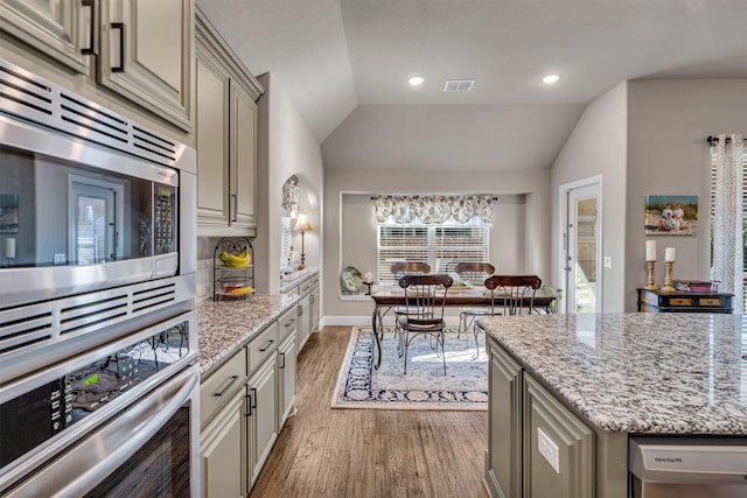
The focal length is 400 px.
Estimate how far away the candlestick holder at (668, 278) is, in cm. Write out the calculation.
Opposite edges: (667, 261), (668, 291)
True span: about 29.1 cm
Span in pixels = sqrt((668 - 667)^2 + (291 - 261)^2) = 30 px
Distance = focal length * true span / span in pixels = 400 * 29.1 / 30 = 388.0 cm
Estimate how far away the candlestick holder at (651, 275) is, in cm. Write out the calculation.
Opposite edges: (650, 261), (650, 289)
True span: about 28.5 cm
Span in pixels = 289 - 261 = 28 px
Distance = focal length * true span / span in pixels = 400 * 28.5 / 28 = 407.1 cm
